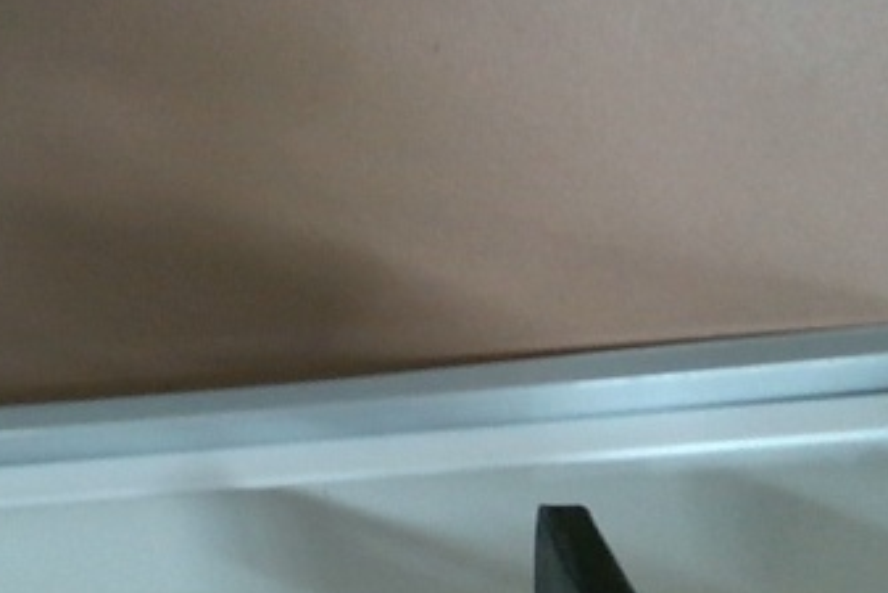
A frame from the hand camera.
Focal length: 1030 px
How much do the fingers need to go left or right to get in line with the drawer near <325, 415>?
Close to 1.4 centimeters to the right.
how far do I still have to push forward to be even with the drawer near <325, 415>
The drawer near <325, 415>: 3.3 centimeters.
